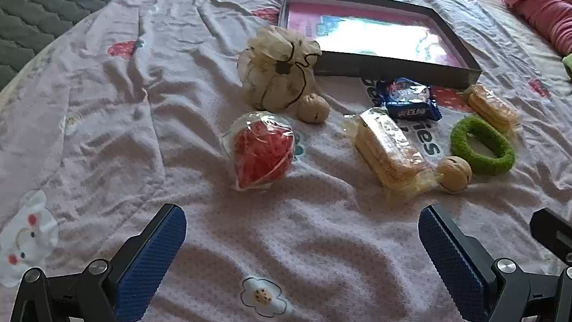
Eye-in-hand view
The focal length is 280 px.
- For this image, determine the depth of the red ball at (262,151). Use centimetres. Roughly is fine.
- The range from the camera to the red ball at (262,151) is 20cm.
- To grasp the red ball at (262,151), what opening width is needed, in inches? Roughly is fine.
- The physical width of the red ball at (262,151) comes out to 2in.
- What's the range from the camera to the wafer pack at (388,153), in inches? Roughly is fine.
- Along the camera's viewing axis, the wafer pack at (388,153) is 9in out.
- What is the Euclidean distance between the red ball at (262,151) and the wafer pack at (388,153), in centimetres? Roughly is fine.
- In the real scene, the red ball at (262,151) and the wafer pack at (388,153) are separated by 10cm, point to point.
